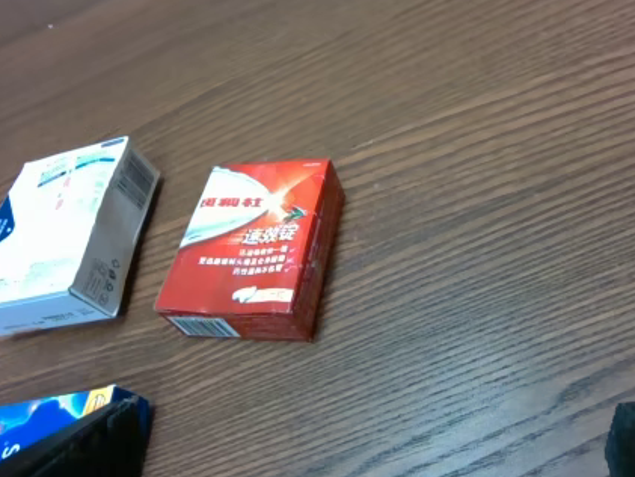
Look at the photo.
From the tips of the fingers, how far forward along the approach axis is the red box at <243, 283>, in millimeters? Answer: 120 mm
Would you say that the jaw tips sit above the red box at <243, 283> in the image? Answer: no
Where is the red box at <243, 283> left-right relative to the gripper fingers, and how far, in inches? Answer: left 2 in
